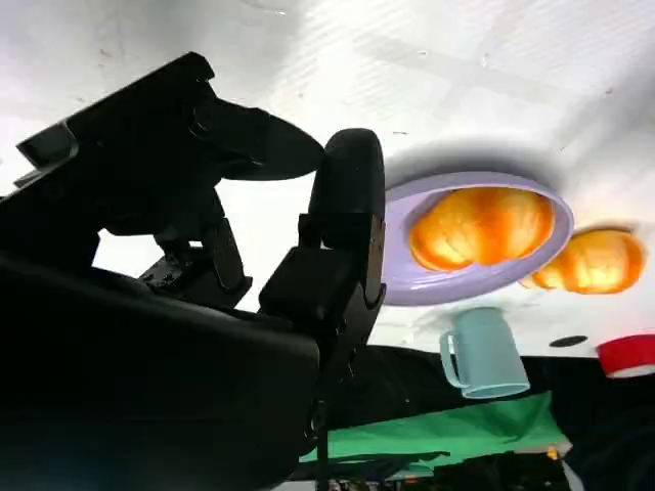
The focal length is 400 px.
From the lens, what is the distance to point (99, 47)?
0.183 meters

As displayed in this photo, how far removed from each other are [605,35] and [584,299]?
1.261 ft

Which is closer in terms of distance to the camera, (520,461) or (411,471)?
(411,471)

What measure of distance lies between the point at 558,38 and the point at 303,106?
0.130 metres

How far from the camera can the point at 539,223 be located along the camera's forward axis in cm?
26.4

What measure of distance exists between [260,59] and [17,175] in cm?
17.3

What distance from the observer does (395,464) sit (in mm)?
1180

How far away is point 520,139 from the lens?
249mm

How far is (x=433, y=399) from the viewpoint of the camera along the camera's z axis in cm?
93.8

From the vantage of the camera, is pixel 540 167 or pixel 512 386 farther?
pixel 512 386

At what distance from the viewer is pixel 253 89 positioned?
0.206m

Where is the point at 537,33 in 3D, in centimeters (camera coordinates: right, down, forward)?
(10.0, -10.4, 19.0)

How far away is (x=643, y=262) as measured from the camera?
0.335 metres

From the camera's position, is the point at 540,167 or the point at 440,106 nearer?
the point at 440,106

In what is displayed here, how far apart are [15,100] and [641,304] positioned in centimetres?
66.8

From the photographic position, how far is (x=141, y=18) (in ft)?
0.568

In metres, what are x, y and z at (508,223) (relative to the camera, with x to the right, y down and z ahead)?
(0.116, -0.017, 0.258)

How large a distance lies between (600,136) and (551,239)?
0.305 feet

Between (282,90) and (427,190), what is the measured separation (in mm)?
103

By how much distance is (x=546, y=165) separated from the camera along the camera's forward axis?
0.270 metres

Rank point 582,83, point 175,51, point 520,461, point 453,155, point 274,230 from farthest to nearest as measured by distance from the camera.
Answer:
point 520,461 > point 274,230 > point 453,155 > point 582,83 > point 175,51

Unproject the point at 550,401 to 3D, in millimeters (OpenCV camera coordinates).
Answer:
(548, 376, 980)

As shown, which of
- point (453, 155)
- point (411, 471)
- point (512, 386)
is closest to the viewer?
point (453, 155)
